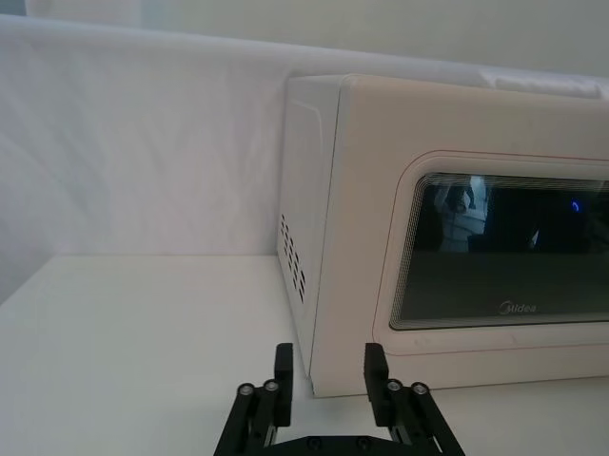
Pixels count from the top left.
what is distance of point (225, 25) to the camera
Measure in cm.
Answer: 54.6
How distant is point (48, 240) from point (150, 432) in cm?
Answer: 35.6
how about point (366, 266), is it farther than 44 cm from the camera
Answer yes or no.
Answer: No
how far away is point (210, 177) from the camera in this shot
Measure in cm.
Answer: 51.8
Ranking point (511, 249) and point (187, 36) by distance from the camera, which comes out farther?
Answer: point (187, 36)
